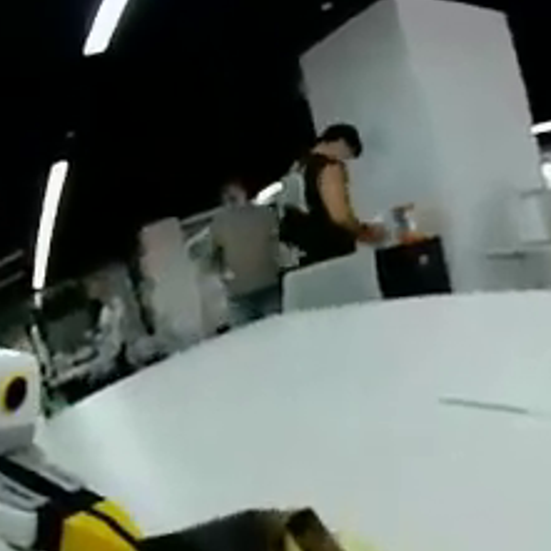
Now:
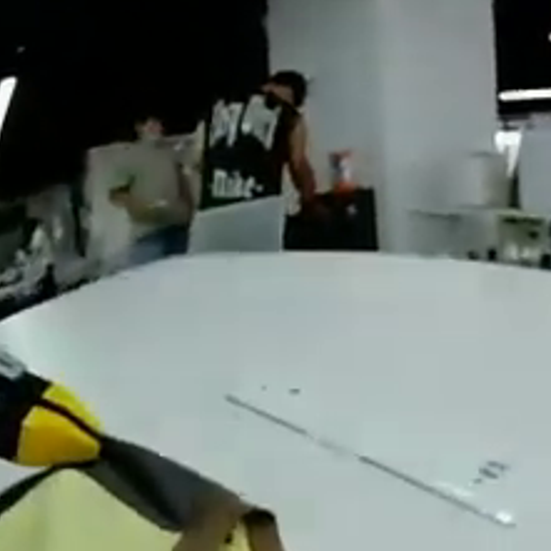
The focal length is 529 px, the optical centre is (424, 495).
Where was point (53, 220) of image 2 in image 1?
[114, 300]
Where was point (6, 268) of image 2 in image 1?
[78, 347]
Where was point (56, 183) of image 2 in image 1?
[111, 263]
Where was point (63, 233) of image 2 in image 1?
[126, 312]
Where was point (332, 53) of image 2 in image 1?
[373, 110]
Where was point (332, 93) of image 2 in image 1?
[380, 149]
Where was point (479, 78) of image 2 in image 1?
[514, 116]
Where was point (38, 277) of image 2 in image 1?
[113, 354]
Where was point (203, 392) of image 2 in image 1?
[413, 399]
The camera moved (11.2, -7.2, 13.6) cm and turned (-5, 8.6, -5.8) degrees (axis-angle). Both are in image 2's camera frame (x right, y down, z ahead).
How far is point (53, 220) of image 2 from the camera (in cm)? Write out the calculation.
In image 1: (114, 300)
Lens distortion: too large to triangulate
Depth by eye ≈ 382.2 cm
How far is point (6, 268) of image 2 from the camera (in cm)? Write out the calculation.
In image 1: (78, 347)
Lens distortion: too large to triangulate
Depth by eye ≈ 363.2 cm
